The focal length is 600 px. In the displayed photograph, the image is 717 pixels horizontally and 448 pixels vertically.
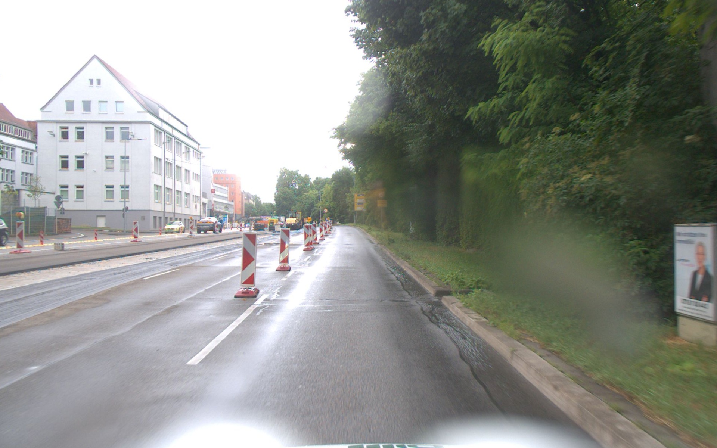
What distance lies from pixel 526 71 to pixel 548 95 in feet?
2.07

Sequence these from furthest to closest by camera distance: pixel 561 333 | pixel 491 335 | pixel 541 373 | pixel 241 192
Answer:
1. pixel 241 192
2. pixel 491 335
3. pixel 561 333
4. pixel 541 373

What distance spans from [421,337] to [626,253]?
3192 mm

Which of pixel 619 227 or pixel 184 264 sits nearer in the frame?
pixel 619 227

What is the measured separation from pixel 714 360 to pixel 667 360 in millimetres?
618

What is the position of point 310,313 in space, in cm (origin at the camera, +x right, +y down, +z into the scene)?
(-90, 148, 1009)

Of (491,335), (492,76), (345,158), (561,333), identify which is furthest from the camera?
(345,158)

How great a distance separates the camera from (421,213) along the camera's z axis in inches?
1306

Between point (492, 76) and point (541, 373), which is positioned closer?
point (541, 373)

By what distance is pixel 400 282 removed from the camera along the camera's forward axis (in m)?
15.1

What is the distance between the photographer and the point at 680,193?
8544mm

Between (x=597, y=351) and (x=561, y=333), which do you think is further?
(x=561, y=333)

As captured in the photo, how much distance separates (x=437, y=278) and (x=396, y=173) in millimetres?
25575

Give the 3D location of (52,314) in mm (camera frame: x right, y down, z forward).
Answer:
(-5133, 1469, 9917)

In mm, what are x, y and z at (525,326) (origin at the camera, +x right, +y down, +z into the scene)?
(2106, 1329, 7883)

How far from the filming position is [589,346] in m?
6.39

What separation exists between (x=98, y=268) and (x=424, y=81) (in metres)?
11.7

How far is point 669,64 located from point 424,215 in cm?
2625

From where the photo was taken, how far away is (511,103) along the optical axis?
13.2 m

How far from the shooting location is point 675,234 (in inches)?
316

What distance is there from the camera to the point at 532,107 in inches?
444

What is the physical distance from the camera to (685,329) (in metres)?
7.63

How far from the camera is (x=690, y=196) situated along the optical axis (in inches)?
336
